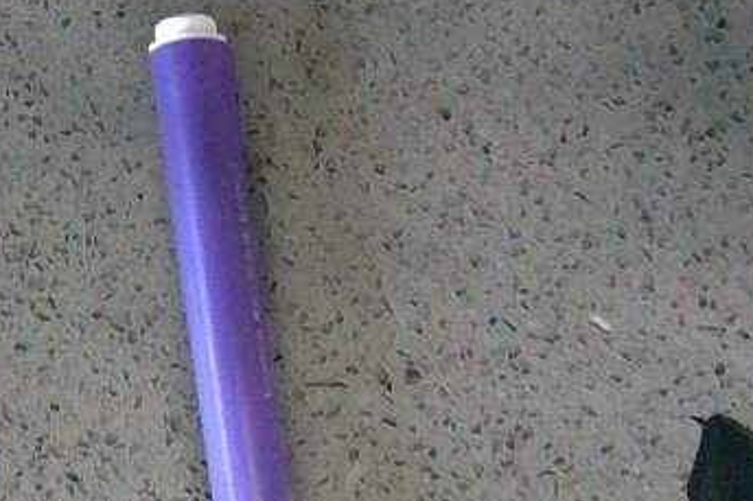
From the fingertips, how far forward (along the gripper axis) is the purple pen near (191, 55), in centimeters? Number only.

8.5

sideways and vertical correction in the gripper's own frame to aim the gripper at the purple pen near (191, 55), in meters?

left: 0.021; up: 0.022

